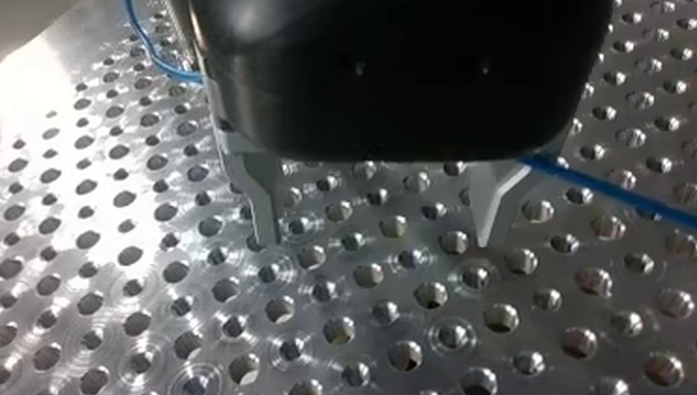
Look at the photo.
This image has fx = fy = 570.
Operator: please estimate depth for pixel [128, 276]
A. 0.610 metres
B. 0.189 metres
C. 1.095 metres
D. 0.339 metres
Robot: B
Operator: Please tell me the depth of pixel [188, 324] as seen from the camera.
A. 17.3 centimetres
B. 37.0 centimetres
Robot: A
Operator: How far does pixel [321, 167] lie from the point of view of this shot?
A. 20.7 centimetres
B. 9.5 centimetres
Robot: A
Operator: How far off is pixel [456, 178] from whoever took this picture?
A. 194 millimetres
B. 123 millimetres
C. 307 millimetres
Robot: A
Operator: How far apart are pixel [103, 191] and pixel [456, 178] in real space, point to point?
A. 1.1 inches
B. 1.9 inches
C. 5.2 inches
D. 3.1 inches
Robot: C
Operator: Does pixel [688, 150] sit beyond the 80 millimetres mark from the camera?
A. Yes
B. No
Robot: A
